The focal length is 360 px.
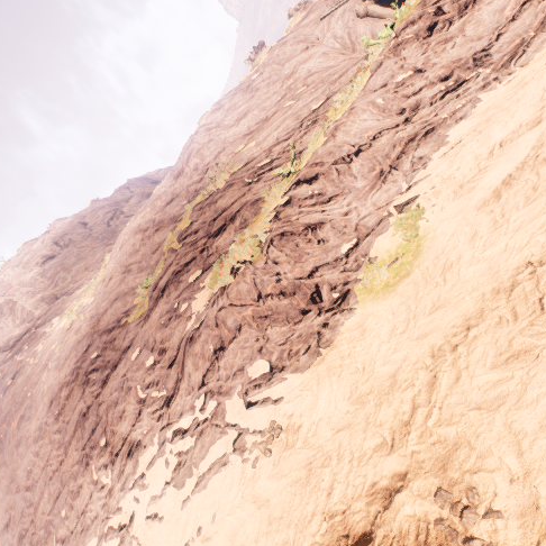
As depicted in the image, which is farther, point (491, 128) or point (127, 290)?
point (127, 290)

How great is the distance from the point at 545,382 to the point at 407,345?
176cm

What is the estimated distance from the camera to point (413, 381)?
10.8ft

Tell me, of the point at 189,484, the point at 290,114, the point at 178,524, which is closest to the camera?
the point at 178,524

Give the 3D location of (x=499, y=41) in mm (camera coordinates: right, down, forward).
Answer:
(4109, -4188, 6854)

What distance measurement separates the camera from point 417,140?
6804 mm

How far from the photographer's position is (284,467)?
4.25 metres

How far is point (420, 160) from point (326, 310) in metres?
3.10

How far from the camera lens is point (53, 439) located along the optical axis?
13.0 metres

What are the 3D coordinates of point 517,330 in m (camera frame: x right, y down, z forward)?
(1.75, 0.42, 2.56)

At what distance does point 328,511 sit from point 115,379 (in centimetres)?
952

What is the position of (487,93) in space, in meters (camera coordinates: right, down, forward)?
(3.55, -2.96, 6.21)

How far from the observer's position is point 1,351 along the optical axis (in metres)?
27.3

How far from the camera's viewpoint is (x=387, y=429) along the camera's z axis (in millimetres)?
3119

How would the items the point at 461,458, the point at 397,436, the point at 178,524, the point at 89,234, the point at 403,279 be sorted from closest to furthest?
1. the point at 461,458
2. the point at 397,436
3. the point at 403,279
4. the point at 178,524
5. the point at 89,234

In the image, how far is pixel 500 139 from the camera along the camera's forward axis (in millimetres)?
5025

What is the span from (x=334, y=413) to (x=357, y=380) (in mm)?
494

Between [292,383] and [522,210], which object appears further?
[292,383]

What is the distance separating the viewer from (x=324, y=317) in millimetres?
5869

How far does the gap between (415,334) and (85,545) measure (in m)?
9.78

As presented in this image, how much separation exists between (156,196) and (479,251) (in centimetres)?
1506

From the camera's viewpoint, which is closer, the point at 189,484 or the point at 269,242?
the point at 189,484

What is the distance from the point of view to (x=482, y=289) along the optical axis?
10.8 feet
